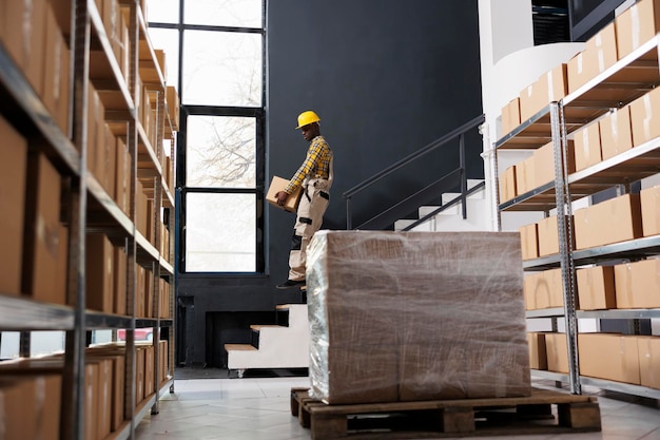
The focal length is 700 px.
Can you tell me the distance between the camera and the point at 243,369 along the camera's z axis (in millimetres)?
6703

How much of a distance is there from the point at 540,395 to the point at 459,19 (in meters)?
6.98

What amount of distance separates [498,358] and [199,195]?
19.0 ft

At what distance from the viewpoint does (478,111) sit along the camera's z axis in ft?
30.1

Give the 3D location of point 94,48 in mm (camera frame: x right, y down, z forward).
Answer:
(-799, -583, 2369)

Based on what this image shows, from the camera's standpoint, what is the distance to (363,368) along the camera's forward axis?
3.16m

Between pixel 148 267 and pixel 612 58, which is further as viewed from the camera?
pixel 148 267

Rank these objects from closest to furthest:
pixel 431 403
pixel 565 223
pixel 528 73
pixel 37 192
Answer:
pixel 37 192 → pixel 431 403 → pixel 565 223 → pixel 528 73

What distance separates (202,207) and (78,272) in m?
6.61

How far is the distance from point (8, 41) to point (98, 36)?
90cm

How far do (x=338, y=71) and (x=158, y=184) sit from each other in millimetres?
4991

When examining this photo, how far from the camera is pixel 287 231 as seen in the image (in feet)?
27.3

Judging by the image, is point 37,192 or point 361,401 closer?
point 37,192

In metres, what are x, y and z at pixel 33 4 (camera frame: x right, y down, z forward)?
(-0.66, -0.48, 1.56)

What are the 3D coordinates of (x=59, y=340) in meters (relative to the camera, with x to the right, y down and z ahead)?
(-2.99, 1.33, 7.71)

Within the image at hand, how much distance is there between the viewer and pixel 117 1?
2.84m

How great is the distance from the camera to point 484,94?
785 centimetres

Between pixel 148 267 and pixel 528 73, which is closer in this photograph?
pixel 148 267

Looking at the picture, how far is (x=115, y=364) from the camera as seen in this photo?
2816 millimetres

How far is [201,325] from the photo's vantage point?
7953 mm

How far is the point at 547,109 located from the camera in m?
4.70

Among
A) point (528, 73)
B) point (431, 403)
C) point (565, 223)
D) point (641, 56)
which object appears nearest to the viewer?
point (431, 403)

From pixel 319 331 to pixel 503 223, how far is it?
174 inches
